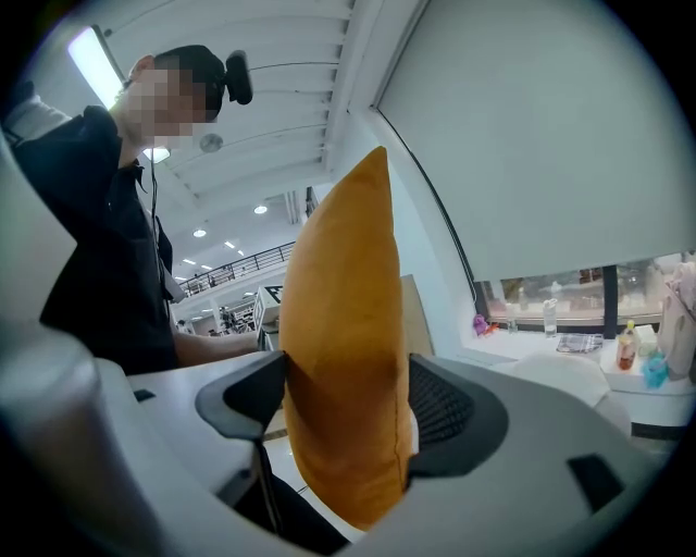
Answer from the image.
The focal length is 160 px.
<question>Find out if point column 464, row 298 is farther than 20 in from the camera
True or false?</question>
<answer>true</answer>
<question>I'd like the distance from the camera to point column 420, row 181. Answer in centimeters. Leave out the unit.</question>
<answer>114.5</answer>
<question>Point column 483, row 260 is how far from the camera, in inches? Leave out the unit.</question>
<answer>37.6</answer>
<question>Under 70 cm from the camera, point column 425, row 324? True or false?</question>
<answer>false</answer>
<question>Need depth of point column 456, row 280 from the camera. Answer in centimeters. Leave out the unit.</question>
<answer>108.8</answer>
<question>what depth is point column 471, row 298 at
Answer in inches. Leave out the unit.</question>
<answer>43.1</answer>
